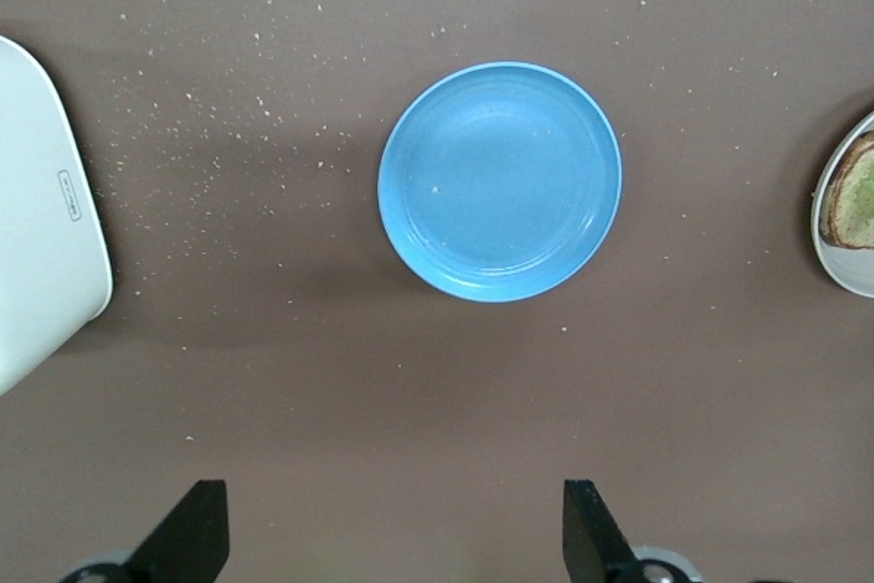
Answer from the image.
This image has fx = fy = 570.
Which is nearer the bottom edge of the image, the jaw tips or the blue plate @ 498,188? the jaw tips
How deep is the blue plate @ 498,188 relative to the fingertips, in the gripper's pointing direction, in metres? 0.326 metres
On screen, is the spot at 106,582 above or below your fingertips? below
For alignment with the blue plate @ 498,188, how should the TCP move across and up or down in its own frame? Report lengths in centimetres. 6.4 centimetres to the right, 10.8 centimetres up
